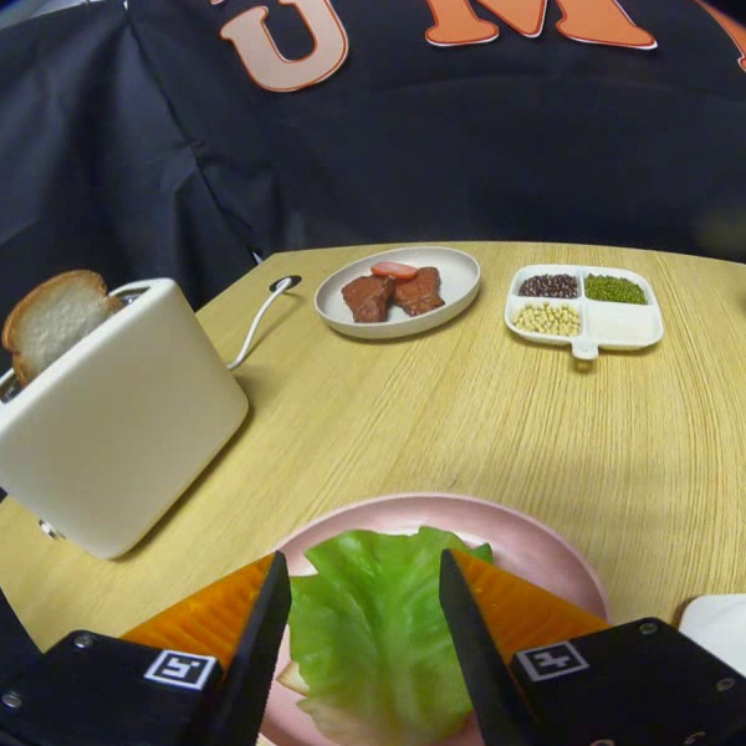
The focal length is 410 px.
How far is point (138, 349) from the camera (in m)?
0.259
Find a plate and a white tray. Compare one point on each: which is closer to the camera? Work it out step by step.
Plate: at (456, 265), depth ≈ 48.4 cm
White tray: at (623, 327), depth ≈ 30.8 cm
Comparison: 30.8 < 48.4
Closer: white tray
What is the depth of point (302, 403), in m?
0.379
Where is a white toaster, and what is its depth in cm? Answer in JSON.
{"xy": [97, 439], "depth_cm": 24.2}
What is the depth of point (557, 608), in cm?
8.8
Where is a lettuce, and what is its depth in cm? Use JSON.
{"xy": [341, 638], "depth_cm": 16.4}
